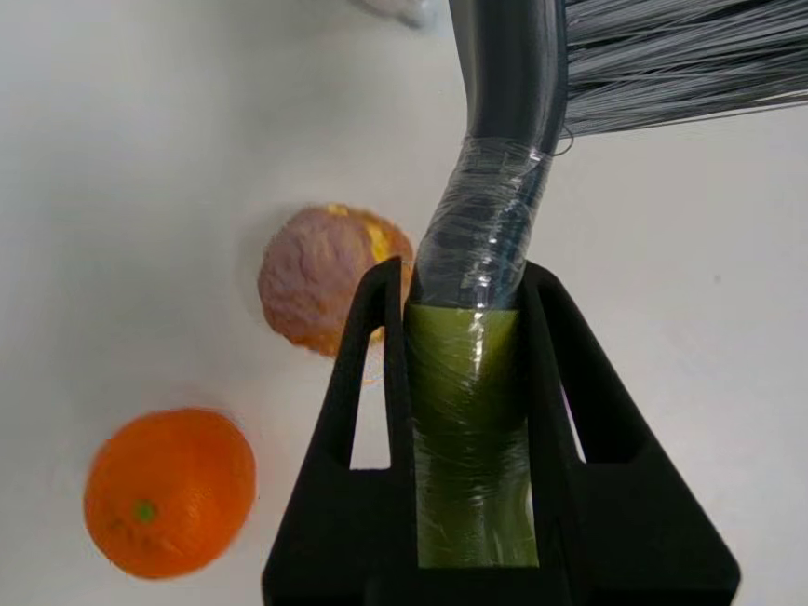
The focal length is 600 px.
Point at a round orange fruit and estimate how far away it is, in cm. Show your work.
Position in the image: (170, 485)
Endpoints: (85, 493), (254, 493)
Size in the image = 254 - 85 = 169 px
Physical size ~ 7.1 cm
Depth = focal length * physical size / size in the image = 600 * 7.1 / 169 = 25.2 cm
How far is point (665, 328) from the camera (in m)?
0.330
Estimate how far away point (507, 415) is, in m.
0.104
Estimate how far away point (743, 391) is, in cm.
32.8
